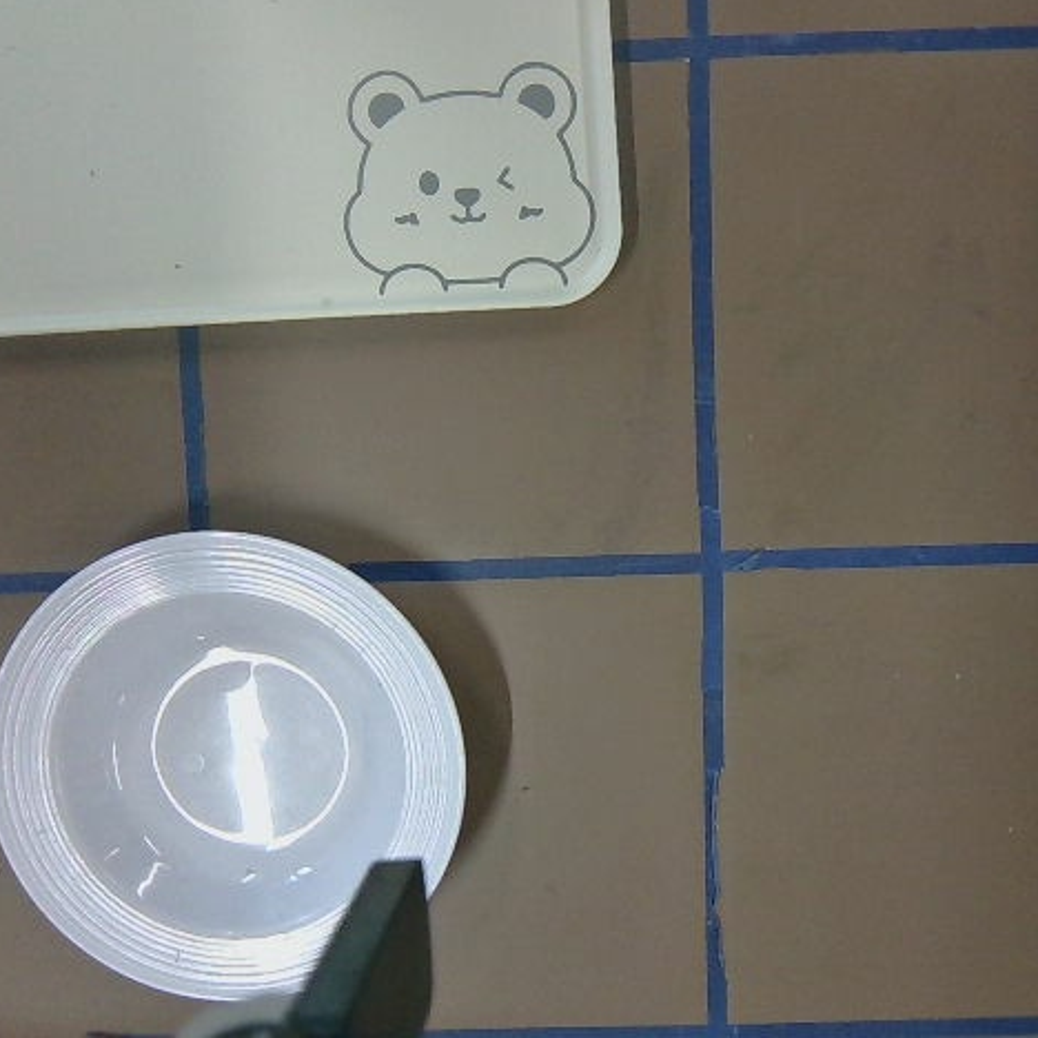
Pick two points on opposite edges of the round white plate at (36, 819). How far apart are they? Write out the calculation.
True span ≈ 22.4 cm
Edges: (27, 895), (407, 622)
Span in pixels = √((407 − 27)² + (895 − 622)²) = 468 px
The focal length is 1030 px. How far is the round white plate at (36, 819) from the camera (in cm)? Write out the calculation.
Distance = focal length × true span ÷ span in pixels = 1030 × 22.4 ÷ 468 = 49.3 cm
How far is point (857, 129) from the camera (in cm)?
47.7
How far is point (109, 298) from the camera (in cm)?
48.6
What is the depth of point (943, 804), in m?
0.508
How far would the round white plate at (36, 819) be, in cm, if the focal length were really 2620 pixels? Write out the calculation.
Distance = focal length × true span ÷ span in pixels = 2620 × 22.4 ÷ 468 = 125.4 cm
